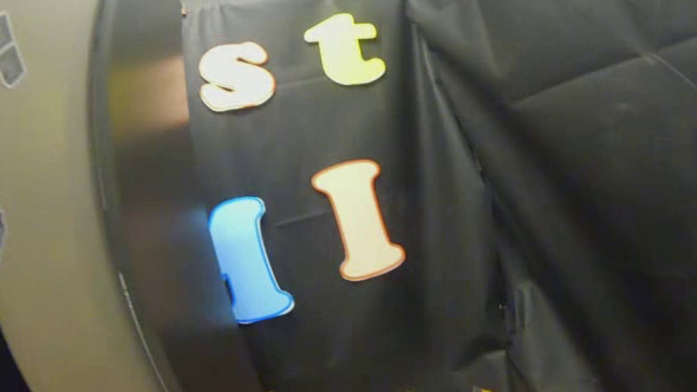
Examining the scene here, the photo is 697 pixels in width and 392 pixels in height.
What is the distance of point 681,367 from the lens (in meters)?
0.364

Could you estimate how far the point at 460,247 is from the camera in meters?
0.910

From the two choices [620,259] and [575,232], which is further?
[575,232]

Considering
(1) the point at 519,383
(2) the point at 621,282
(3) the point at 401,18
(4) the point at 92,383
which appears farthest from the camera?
(3) the point at 401,18

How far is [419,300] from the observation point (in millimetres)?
911

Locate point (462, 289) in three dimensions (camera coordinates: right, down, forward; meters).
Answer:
(0.287, 0.264, 0.887)

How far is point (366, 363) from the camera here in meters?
0.820

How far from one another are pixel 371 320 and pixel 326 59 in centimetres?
78.6

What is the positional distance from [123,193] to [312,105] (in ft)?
2.286

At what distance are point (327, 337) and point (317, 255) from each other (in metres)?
0.216

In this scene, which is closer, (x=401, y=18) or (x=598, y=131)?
(x=598, y=131)

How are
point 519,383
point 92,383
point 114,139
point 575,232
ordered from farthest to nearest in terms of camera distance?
1. point 519,383
2. point 575,232
3. point 114,139
4. point 92,383

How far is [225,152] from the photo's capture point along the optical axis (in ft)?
2.718

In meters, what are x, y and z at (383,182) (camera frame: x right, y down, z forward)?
(0.087, -0.040, 0.944)

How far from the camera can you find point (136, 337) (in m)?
0.273

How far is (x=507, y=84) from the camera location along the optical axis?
0.716 m

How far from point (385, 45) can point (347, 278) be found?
2.497ft

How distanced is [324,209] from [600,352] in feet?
2.339

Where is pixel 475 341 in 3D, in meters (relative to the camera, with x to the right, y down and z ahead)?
(0.322, 0.415, 0.849)

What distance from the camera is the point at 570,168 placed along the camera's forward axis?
1.968 ft

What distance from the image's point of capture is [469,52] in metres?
0.819

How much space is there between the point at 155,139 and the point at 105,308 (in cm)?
22.6

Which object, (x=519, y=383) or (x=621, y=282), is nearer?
(x=621, y=282)
